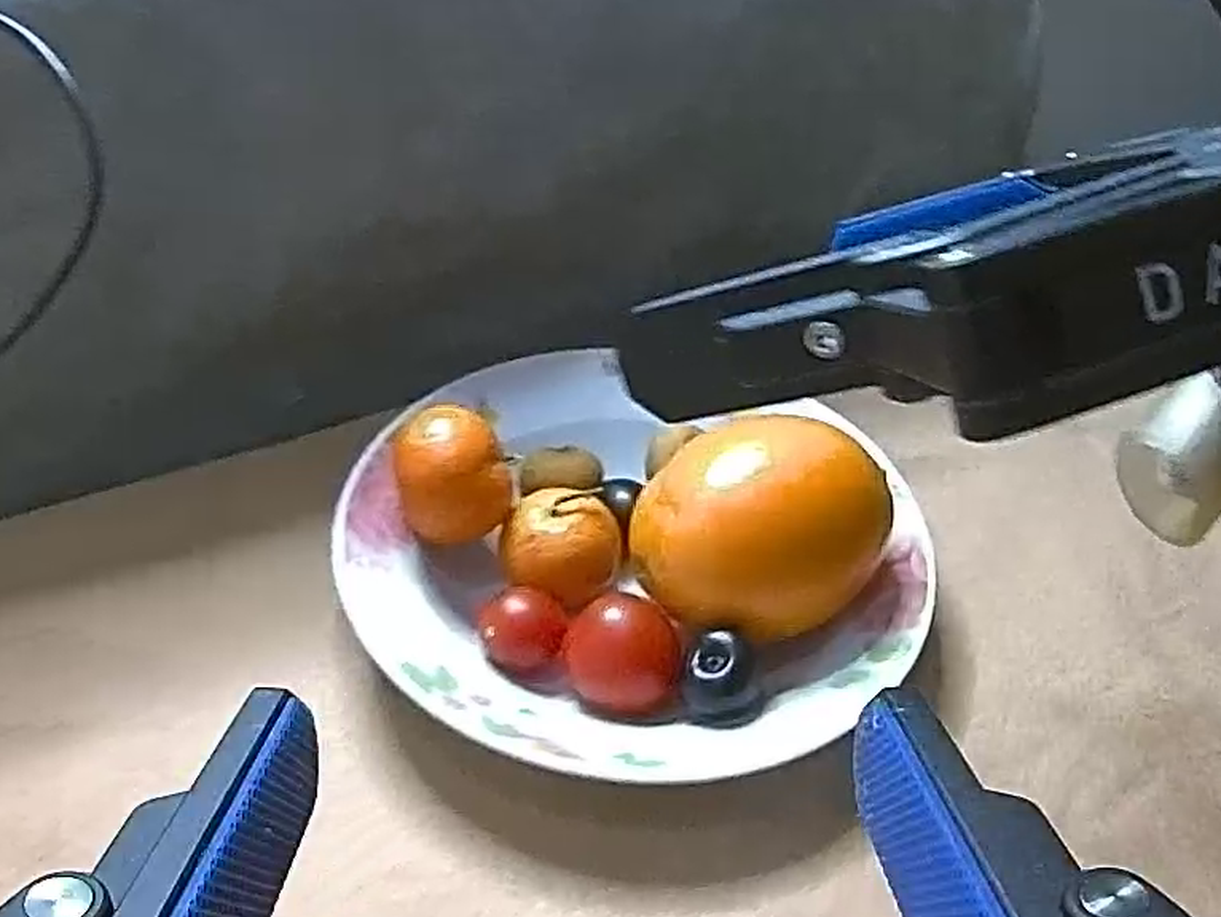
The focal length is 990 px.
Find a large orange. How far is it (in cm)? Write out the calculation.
Pixel: (761, 528)
Edges: (676, 615), (853, 438)
Span in the image = sqrt((853 - 676)^2 + (615 - 438)^2) = 250 px
Physical span: about 7.0 cm
Distance = focal length * physical span / span in the image = 990 * 7.0 / 250 = 27.7 cm
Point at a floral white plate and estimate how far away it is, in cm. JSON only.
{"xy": [407, 594], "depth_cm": 27.8}
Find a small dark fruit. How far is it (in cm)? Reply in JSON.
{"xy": [726, 694], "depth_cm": 24.6}
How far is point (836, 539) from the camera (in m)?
0.258
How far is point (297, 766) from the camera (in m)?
0.108
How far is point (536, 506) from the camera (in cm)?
29.2
